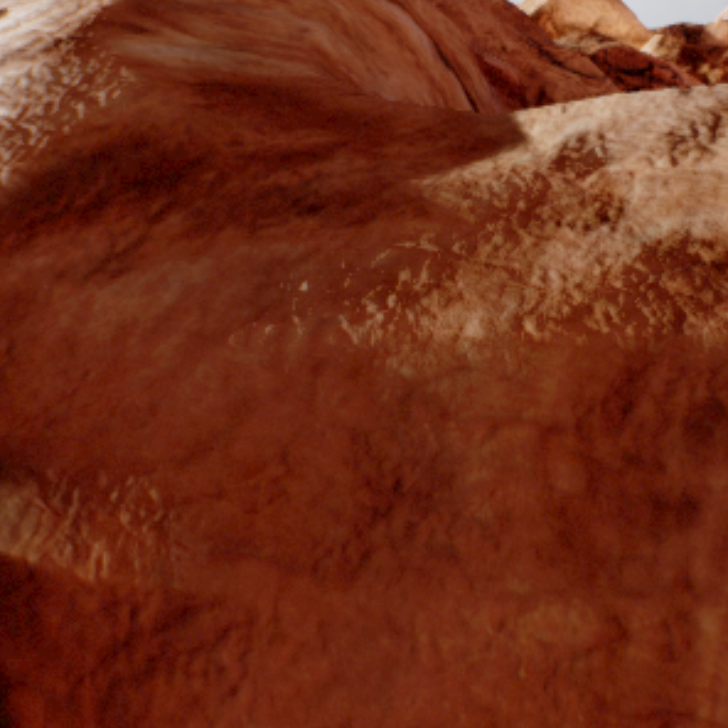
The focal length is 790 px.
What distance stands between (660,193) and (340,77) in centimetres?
276

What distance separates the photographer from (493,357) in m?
2.48

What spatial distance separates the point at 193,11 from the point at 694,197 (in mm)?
3572

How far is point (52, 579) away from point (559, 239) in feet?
6.26

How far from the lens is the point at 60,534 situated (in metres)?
2.77

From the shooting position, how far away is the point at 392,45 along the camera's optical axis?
6.07 meters

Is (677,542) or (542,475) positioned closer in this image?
(677,542)

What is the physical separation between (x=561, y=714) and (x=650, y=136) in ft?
6.95

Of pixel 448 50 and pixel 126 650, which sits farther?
pixel 448 50

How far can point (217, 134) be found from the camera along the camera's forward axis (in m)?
3.48

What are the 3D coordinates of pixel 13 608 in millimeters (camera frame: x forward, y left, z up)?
(2825, 1023, -690)

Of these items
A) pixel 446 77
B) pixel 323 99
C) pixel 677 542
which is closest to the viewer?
pixel 677 542

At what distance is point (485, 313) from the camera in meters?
2.56

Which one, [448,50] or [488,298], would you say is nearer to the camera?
[488,298]

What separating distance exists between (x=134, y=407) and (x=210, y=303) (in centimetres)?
41

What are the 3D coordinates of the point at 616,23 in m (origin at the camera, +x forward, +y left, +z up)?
(52.82, -18.64, 25.25)

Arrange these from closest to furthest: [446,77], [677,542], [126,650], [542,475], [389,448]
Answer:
1. [677,542]
2. [542,475]
3. [389,448]
4. [126,650]
5. [446,77]

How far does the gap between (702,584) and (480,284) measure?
1.12m

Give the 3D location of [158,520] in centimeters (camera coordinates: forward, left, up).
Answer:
(266, 59, -43)

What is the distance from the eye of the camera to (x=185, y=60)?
407 cm

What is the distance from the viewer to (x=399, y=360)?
258 cm

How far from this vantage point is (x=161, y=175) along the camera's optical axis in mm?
3378

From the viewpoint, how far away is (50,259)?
3243 millimetres
